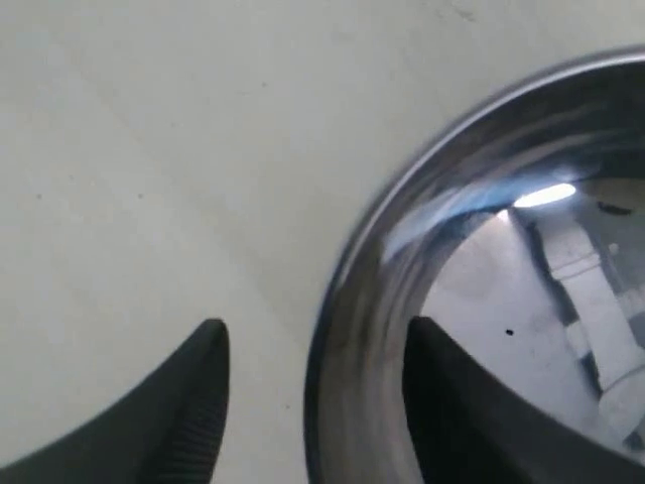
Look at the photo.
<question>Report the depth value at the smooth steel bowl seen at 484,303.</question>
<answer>6.0 in</answer>
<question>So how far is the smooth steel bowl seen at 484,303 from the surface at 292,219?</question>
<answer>2.5 in</answer>
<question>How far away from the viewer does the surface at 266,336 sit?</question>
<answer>6.2 in</answer>
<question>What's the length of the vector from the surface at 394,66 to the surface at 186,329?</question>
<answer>4.1 in</answer>
